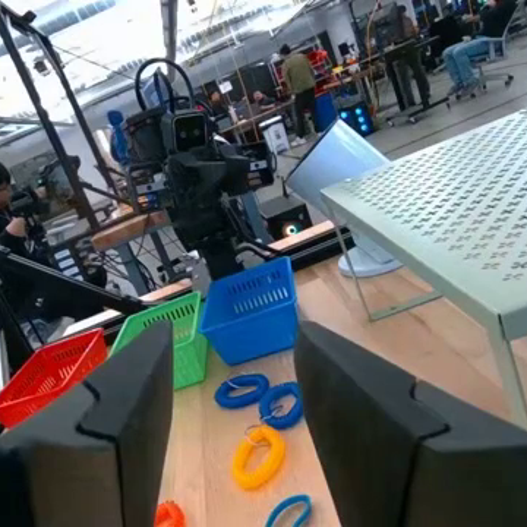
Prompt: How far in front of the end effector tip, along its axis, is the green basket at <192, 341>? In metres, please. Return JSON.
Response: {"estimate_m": 0.355}

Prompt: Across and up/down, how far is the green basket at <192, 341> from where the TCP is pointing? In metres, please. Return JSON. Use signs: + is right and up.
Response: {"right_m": -0.015, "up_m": -0.207}

